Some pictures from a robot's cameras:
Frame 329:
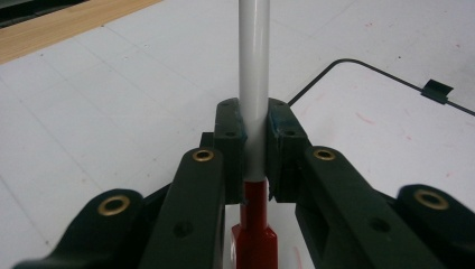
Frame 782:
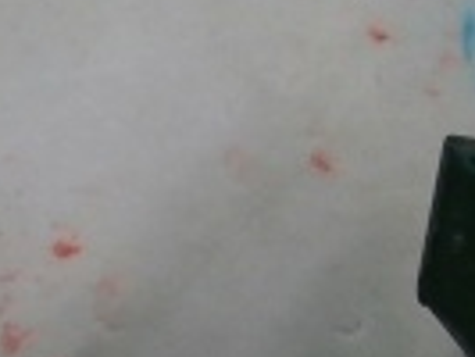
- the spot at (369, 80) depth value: 6in
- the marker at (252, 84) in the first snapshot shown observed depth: 4in
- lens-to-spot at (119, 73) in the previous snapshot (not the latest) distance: 7in
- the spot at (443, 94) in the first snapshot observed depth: 7in
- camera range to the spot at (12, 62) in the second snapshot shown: 6in
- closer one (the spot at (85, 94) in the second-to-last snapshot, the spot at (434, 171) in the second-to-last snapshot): The spot at (434, 171) in the second-to-last snapshot
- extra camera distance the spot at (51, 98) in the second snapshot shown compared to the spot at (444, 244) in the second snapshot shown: 2in
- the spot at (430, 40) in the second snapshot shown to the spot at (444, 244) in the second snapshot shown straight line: 2in
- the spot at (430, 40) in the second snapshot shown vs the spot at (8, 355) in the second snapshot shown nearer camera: The spot at (8, 355) in the second snapshot shown
